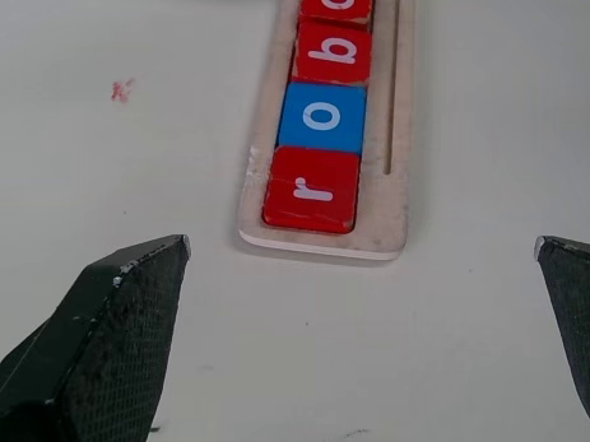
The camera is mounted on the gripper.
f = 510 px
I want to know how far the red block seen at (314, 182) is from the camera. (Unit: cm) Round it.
approximately 18 centimeters

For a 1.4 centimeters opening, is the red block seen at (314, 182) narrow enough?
nope

